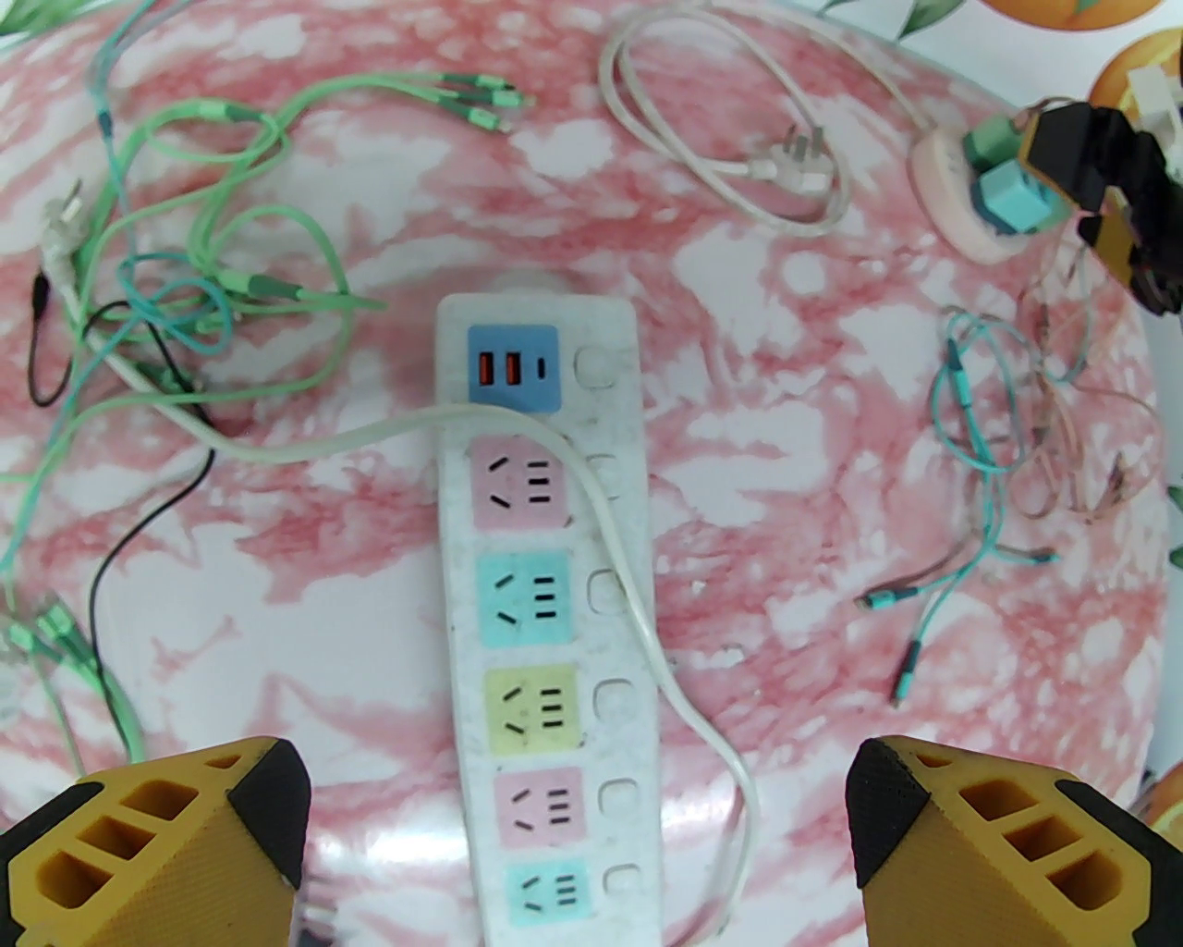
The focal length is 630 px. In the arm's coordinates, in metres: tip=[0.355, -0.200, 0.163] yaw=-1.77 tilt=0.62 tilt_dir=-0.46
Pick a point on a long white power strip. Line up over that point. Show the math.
Long white power strip: at (552, 685)
Where the gripper would land: (477, 650)
Offset right in the picture ≈ 0.026 m
Offset up in the picture ≈ -0.014 m
Picture right, in the arm's axes = (cos(yaw), sin(yaw)) = (cos(-1.77), sin(-1.77)) = (-0.198, -0.980)
Picture up, in the arm's axes = (-sin(yaw), cos(yaw)) = (0.980, -0.198)
Move = offset right × picture right + offset up × picture up = 0.026 × (-0.198, -0.980) + (-0.014) × (0.980, -0.198) = (-0.019, -0.023) m
New position = tip + move = (0.355, -0.200) + (-0.019, -0.023) = (0.336, -0.223) m
Length of the move = √((-0.019)² + (-0.023)²) = 0.030 m
Lined up before the move (within 0.02 m)? 0.030 ≥ 0.02, so no
